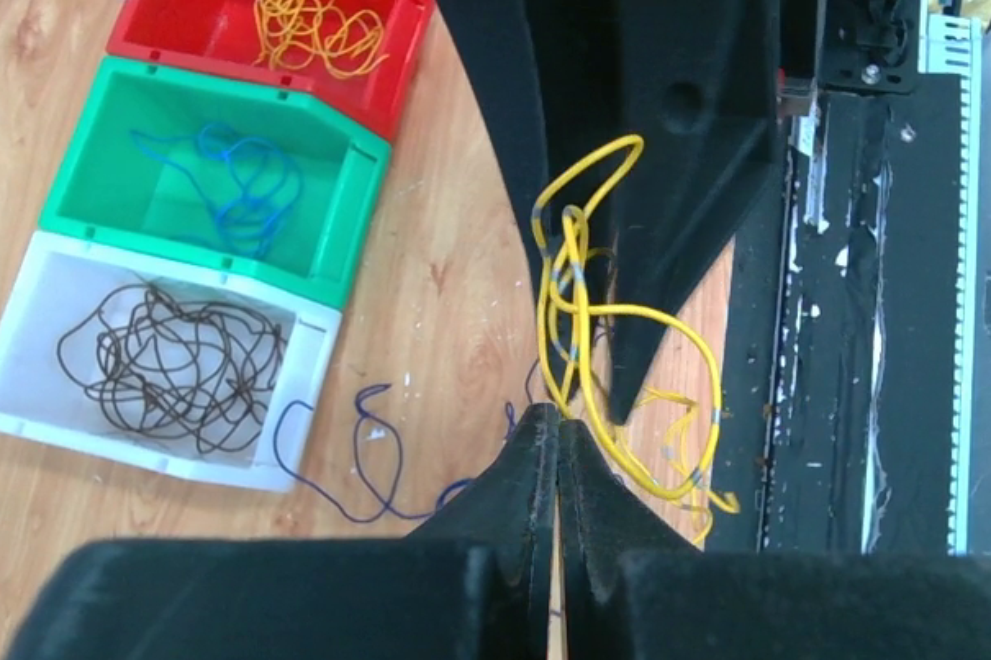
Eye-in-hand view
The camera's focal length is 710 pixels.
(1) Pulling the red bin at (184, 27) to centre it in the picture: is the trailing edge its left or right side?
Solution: left
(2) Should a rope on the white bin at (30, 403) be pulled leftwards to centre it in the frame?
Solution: no
